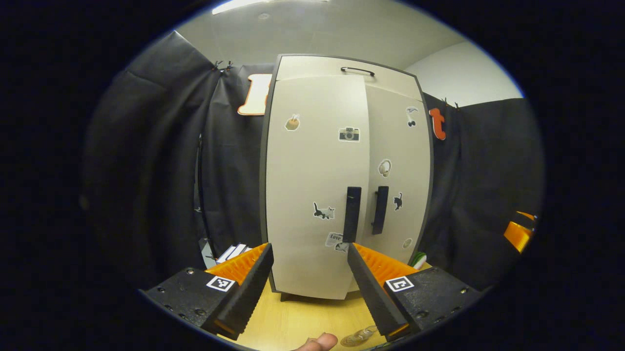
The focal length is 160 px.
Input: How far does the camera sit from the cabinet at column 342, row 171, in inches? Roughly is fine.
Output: 13
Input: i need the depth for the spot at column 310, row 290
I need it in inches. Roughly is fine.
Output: 14
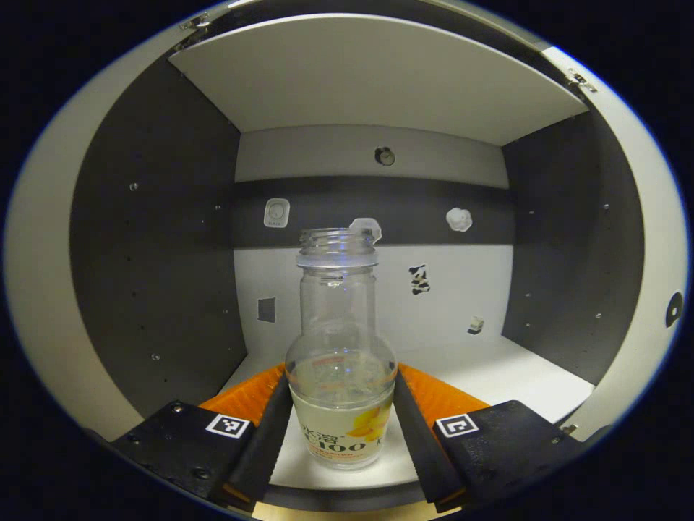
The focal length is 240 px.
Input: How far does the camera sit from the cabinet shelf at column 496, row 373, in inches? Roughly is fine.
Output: 10
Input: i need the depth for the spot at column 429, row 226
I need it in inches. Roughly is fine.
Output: 13
